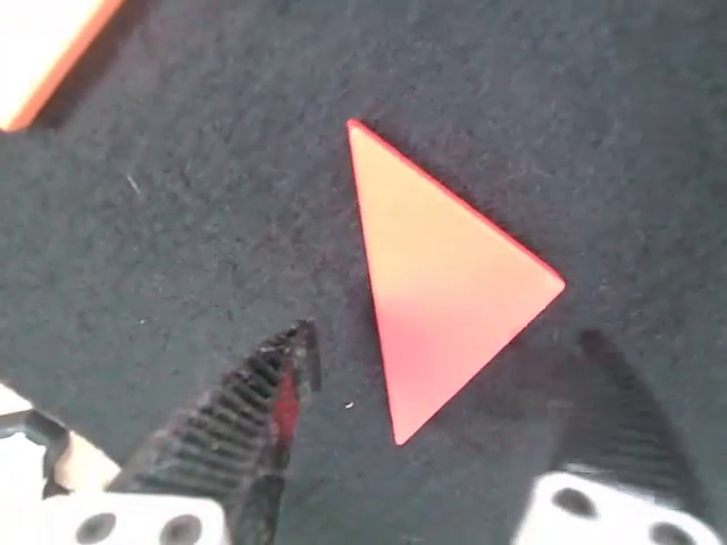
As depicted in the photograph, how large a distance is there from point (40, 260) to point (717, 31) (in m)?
0.17

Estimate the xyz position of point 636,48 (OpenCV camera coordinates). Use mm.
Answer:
(62, -48, 115)

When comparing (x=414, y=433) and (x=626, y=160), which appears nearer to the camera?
(x=626, y=160)

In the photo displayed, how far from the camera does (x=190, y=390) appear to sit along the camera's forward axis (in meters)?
0.16

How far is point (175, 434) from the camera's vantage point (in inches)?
3.49

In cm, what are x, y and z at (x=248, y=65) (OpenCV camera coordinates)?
(-2.4, -4.4, 11.5)

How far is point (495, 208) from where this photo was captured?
131 millimetres

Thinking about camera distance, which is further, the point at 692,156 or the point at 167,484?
the point at 692,156

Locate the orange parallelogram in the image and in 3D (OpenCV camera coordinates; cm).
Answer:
(46,45), at (-6.6, -4.6, 11.0)

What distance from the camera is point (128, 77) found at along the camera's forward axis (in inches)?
4.57

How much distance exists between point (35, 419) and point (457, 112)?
0.506 ft

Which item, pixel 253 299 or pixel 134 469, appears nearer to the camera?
pixel 134 469

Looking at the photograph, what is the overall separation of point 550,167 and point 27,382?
0.16m

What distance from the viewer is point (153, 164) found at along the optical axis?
0.13 meters

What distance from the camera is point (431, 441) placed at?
6.73 inches

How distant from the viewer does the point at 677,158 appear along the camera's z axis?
0.412ft

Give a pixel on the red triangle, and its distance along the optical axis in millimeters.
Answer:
(443, 278), 137 millimeters

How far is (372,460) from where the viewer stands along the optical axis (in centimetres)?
17.5

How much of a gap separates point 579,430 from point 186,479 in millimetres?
66
